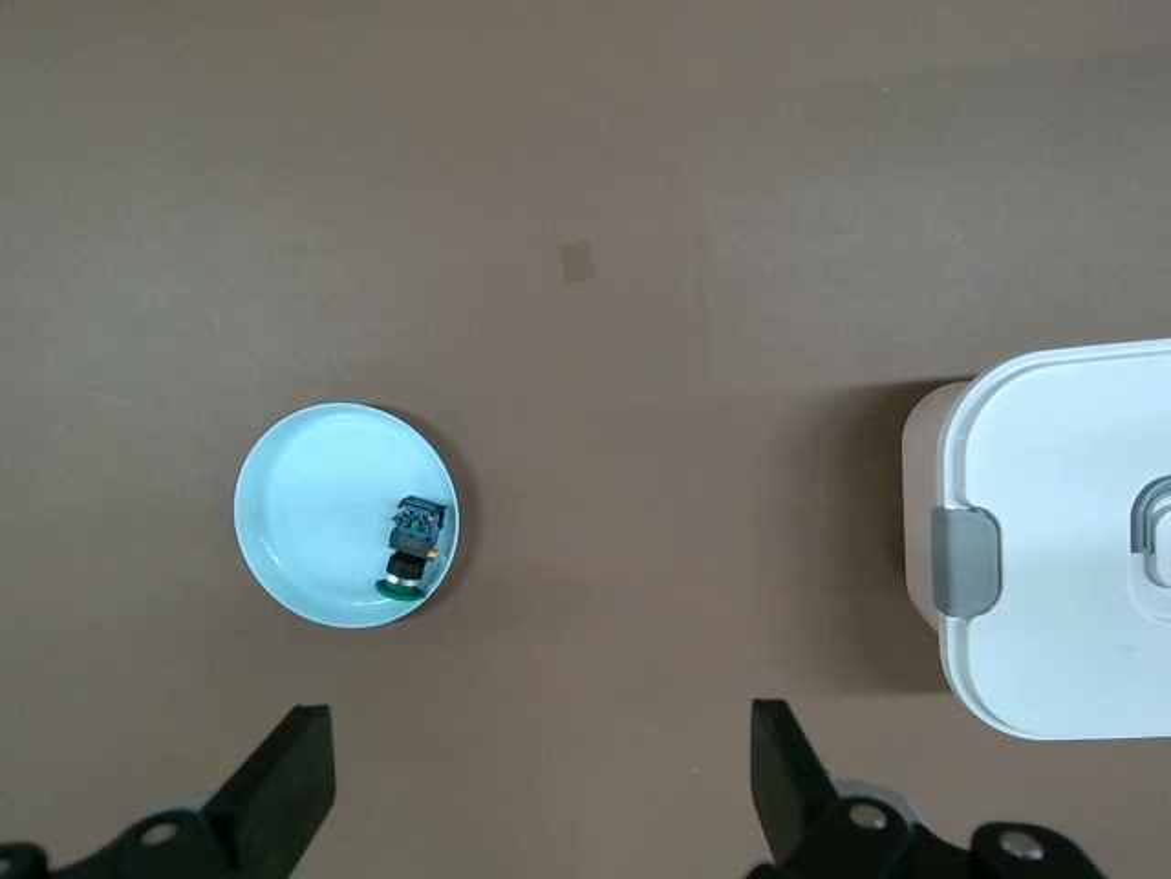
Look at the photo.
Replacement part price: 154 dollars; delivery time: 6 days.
In the real world, how wide is the blue plate at [311, 531] in inches?
7.4 inches

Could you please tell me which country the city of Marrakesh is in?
Morocco

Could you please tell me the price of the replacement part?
The replacement part costs 154 dollars.

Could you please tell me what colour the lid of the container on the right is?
The lid is white with grey parts.

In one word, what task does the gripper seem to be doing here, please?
Grasping

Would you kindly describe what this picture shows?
A gripper with two black fingers is above a brown surface holding a small round dish with a little electronic-looking part in it, next to a lidded container.

